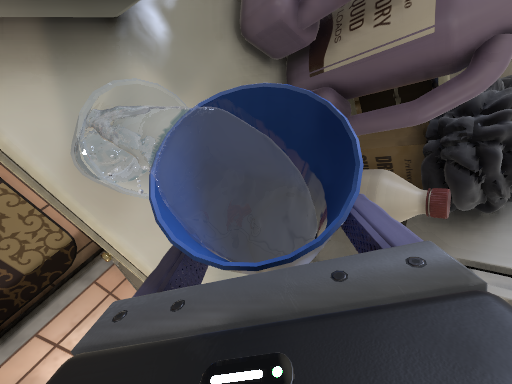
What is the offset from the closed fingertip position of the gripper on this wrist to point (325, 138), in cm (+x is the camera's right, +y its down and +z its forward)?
(2.7, -4.5, -6.0)

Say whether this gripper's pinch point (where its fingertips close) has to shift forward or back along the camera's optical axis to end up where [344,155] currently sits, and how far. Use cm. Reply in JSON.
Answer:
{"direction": "back", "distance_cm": 7.6}

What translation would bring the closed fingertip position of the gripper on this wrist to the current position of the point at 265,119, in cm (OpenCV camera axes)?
(-0.6, -6.2, -4.2)

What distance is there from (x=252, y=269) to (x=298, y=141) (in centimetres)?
9.7

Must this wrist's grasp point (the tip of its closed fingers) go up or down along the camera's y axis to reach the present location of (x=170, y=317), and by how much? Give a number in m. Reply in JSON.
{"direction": "down", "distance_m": 0.022}

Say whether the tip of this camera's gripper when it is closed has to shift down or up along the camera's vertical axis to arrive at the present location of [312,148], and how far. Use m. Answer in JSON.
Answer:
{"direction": "up", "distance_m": 0.043}

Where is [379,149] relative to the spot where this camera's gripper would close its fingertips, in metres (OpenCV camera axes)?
(0.218, -0.094, 0.227)

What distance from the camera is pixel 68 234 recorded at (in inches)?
35.79

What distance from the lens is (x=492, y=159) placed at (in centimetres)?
28.0

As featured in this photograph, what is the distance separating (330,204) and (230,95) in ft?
0.30

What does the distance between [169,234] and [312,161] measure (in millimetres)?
106

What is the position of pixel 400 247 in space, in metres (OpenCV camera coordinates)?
(0.044, 0.017, 0.068)

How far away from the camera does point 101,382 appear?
0.05 m

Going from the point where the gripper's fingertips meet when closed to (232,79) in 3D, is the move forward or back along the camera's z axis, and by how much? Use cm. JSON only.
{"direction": "forward", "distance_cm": 14.4}

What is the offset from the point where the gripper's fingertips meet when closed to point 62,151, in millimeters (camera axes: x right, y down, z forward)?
(-189, -52, 17)

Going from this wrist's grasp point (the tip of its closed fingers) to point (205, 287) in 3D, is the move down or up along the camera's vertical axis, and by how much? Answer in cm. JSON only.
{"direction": "down", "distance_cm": 1.7}

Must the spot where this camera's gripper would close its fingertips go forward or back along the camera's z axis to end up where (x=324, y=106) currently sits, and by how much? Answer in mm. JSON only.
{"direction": "back", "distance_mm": 75}

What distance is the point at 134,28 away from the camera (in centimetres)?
23.7

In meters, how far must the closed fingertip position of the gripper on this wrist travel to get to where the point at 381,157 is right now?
0.34

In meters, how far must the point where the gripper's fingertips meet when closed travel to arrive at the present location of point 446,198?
0.22
